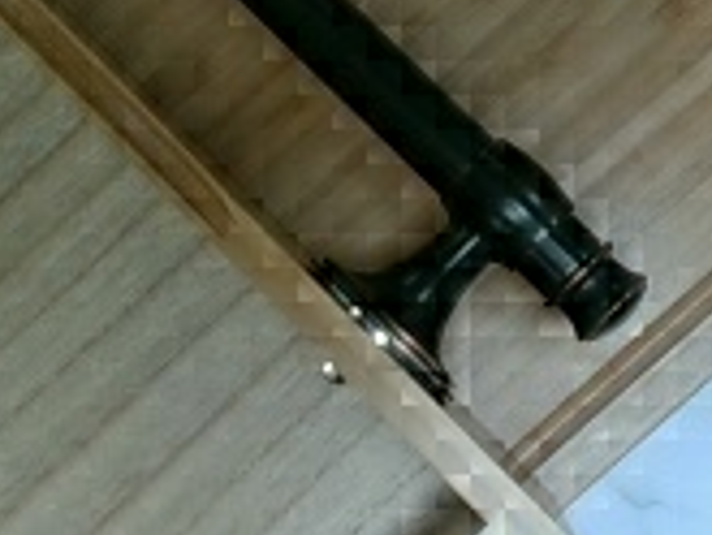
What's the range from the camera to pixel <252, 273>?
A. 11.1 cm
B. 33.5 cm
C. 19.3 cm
B
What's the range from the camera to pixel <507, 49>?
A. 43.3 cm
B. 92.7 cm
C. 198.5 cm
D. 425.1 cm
A
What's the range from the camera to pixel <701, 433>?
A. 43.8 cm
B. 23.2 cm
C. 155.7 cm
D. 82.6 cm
A
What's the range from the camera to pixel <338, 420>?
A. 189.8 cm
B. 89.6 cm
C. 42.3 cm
C
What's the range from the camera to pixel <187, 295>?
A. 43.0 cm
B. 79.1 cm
A
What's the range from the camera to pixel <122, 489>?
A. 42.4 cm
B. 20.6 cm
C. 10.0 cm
A
